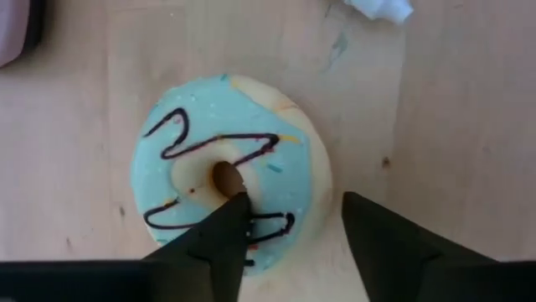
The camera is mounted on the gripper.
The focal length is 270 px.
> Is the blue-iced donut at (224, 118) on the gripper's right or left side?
Left.
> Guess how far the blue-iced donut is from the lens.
9.3 cm.
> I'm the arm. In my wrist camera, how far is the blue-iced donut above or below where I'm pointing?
3.5 cm up.
